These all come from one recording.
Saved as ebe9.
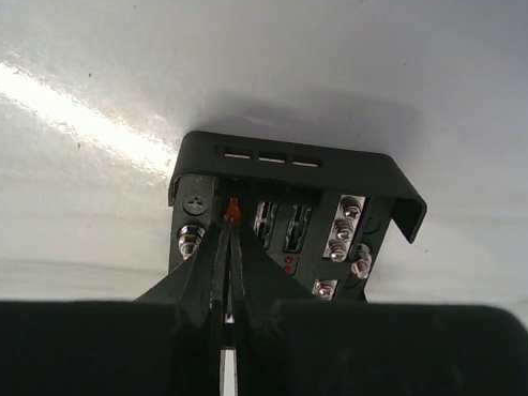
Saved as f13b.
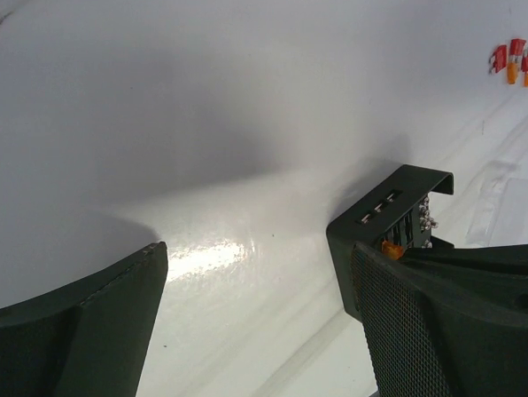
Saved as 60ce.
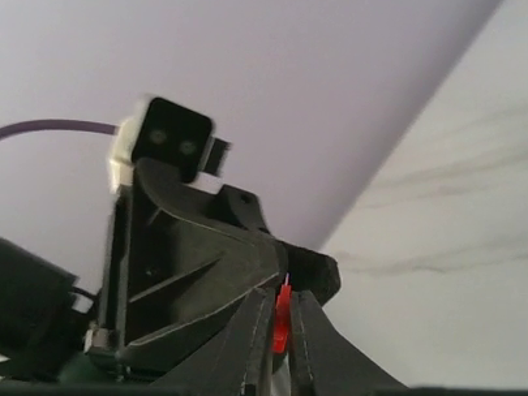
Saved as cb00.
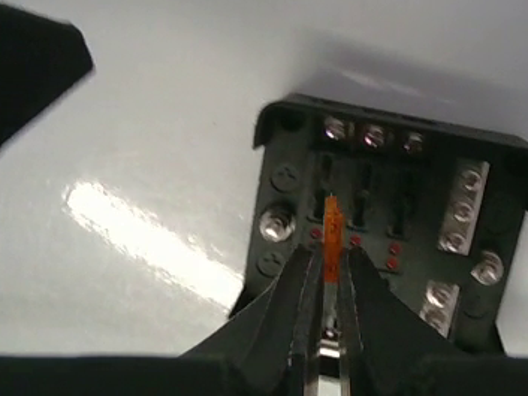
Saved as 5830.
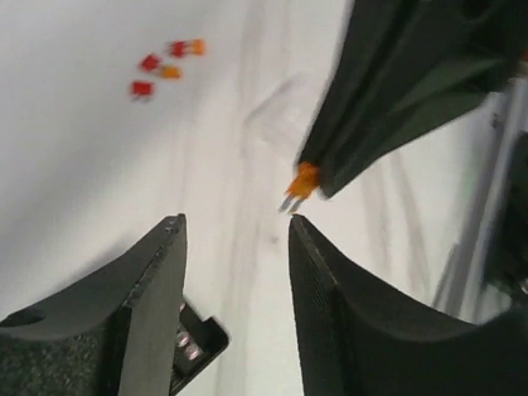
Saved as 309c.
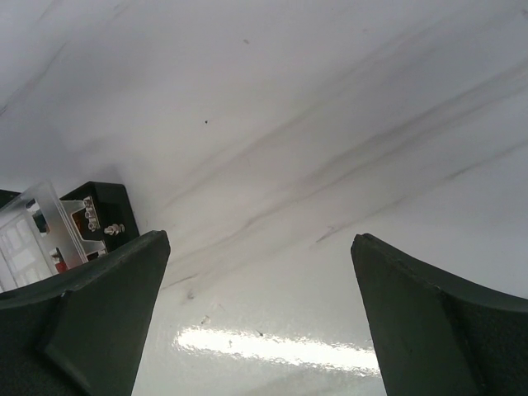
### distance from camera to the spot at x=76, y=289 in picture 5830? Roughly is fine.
I'd say 90 mm.

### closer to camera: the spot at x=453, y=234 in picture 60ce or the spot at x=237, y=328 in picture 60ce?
the spot at x=237, y=328 in picture 60ce

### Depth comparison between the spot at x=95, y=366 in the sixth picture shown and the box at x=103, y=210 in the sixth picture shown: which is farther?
Probably the box at x=103, y=210 in the sixth picture shown.

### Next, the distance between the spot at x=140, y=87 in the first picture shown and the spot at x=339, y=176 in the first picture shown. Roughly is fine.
About 79 mm, straight-line.

